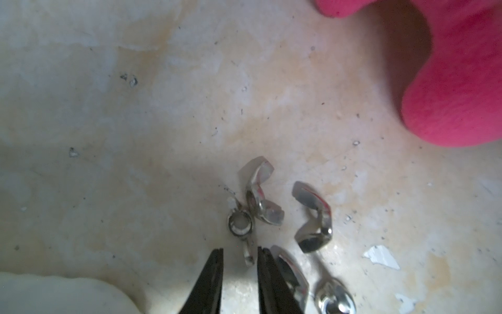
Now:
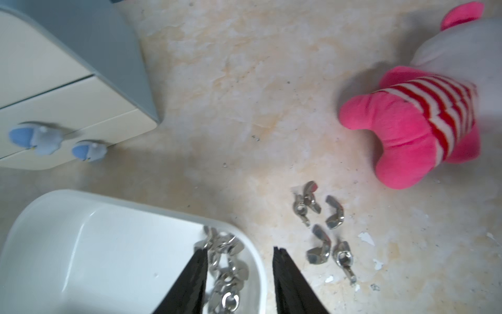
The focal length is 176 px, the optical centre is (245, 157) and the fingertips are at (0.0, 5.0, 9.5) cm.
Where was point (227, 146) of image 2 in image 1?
[70, 109]
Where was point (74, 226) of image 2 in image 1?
out of view
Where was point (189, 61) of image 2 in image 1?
out of view
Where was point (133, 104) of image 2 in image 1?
out of view
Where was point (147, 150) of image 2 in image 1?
out of view
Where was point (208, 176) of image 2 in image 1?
[43, 181]
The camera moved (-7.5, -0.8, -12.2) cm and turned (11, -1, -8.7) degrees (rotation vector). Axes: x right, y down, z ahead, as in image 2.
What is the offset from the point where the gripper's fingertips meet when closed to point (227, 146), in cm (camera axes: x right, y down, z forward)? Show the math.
Same point in image 1: (70, 109)
Lens distortion: small
With the camera's turn undone = (70, 109) rotated by (-11, 1, 8.7) degrees = (90, 120)
Shift in x = 90 - 227 = -137 px
Pixels from centre = 90 - 245 = -155 px
Depth = (focal length · move right - pixels from centre · move ahead) / shift = (176 · (-7.5) - (-155) · (-12.2)) / (-137) = (-1320 - 1891) / (-137) = -3211 / (-137) = 23.4 cm
Right of the camera ≈ -2.4 cm
Down from the camera ≈ -1.3 cm
Offset = (right, down, depth) - fingertips = (-2.4, -1.3, 23.4) - (0.0, 5.0, 9.5) = (-2.4, -6.3, 13.9) cm
If I closed now, would that point be between the fingertips? no
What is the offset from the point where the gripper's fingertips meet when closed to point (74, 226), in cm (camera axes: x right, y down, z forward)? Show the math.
Same point in image 1: out of view, so can't triangulate
Depth by eye ≈ 21.5 cm
Right of the camera ≈ -20.9 cm
Down from the camera ≈ 7.9 cm
Offset = (right, down, depth) - fingertips = (-20.9, 7.9, 21.5) - (0.0, 5.0, 9.5) = (-20.9, 2.9, 12.0) cm
If I closed now, would that point be between the fingertips? no
